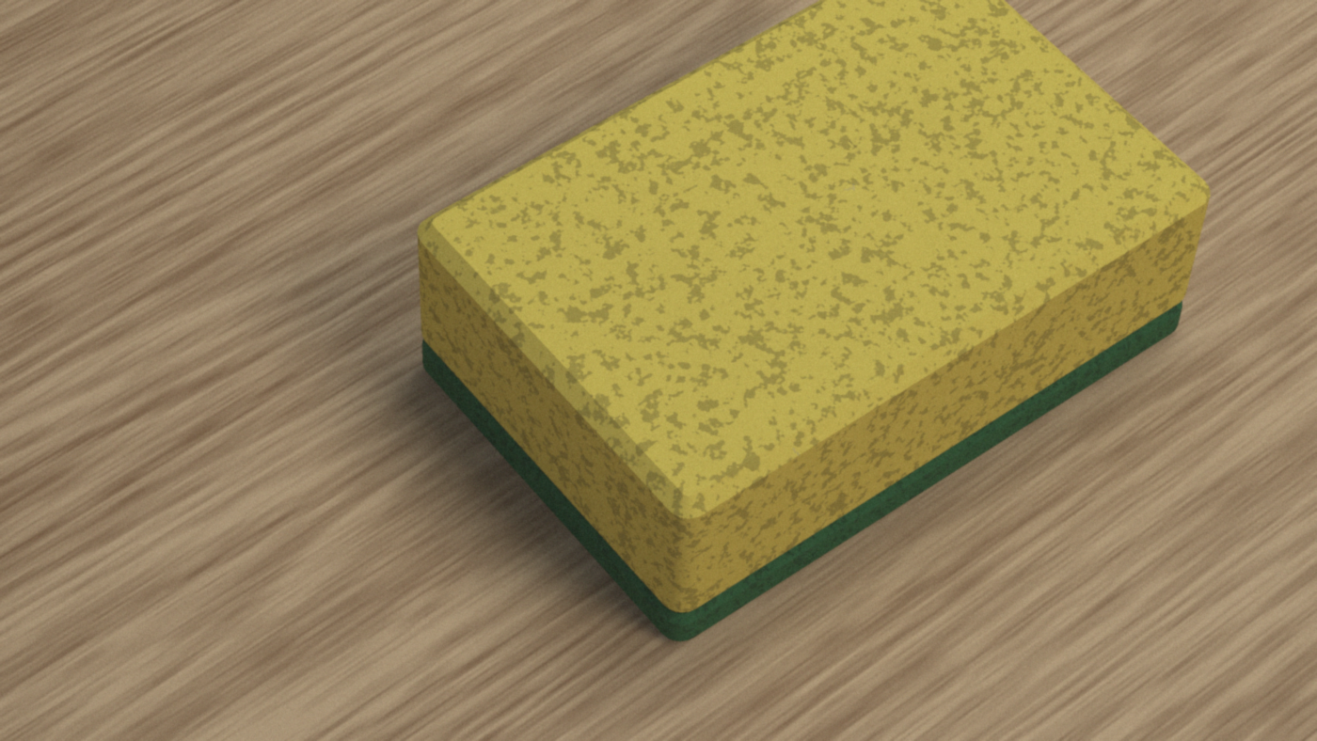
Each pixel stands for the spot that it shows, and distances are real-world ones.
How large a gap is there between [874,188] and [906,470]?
0.038 meters

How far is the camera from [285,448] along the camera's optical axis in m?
0.463

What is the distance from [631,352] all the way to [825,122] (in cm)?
4.7

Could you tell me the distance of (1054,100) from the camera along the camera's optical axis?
464 millimetres

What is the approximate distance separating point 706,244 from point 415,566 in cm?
5.8

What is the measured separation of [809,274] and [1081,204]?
39 millimetres

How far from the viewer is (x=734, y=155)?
45.6cm

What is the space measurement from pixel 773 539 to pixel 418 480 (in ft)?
0.170

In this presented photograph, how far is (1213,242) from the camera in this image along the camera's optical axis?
490mm

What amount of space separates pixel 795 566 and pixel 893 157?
2.22 inches

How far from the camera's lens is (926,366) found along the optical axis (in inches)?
17.20

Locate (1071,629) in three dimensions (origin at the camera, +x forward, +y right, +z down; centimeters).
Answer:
(44.9, 5.4, 3.4)

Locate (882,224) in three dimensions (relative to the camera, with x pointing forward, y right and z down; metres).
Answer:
(0.449, 0.030, -0.019)

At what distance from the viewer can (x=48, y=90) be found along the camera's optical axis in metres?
0.501

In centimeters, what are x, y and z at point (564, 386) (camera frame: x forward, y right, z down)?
(43.3, -1.2, 0.2)

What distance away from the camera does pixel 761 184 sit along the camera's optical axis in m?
0.453

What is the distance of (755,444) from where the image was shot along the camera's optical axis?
1.401 feet

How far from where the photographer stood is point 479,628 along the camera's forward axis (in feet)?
1.465
